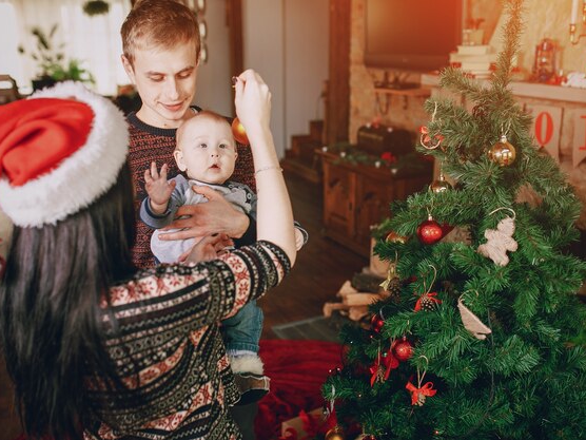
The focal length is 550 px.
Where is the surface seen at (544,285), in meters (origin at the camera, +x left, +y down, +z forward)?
(-0.66, 0.17, 1.46)

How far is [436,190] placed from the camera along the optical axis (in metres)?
1.60

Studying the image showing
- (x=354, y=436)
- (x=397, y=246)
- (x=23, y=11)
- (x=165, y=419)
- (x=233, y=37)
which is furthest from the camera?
(x=23, y=11)

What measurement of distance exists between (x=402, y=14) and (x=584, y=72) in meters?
1.66

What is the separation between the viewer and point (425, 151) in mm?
1623

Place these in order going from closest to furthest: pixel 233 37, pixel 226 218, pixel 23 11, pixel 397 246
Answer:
pixel 226 218
pixel 397 246
pixel 233 37
pixel 23 11

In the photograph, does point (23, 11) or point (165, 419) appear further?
point (23, 11)

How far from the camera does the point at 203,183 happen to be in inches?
57.4

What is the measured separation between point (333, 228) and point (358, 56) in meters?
1.58

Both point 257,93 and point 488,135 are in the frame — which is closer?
point 257,93

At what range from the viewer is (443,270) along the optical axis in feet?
5.23

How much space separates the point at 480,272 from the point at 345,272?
8.76 ft

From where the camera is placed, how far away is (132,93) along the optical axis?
6.88 meters

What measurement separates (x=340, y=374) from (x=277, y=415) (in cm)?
77

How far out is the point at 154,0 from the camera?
1.44m

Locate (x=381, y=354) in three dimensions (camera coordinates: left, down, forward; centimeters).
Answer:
(-28, 42, 174)

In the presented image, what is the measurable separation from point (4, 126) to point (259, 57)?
6898 mm

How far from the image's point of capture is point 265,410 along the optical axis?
2.52 meters

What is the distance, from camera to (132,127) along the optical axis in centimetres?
151

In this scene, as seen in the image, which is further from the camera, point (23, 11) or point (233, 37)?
point (23, 11)

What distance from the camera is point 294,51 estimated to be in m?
7.52

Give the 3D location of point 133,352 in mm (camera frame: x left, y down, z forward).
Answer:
(277, 231, 950)

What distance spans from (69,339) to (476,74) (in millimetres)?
2827
